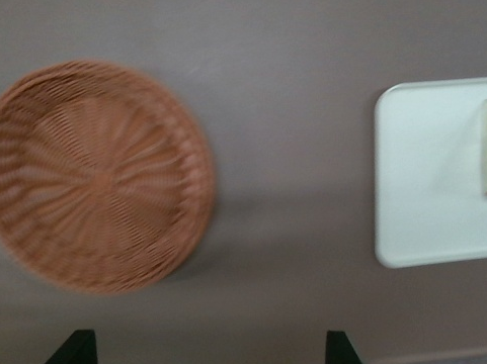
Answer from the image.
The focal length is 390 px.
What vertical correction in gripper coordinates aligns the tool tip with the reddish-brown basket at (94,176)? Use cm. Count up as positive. 3.8
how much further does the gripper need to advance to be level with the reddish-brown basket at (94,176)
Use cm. 38.1
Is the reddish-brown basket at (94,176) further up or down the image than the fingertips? up
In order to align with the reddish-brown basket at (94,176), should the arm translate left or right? left
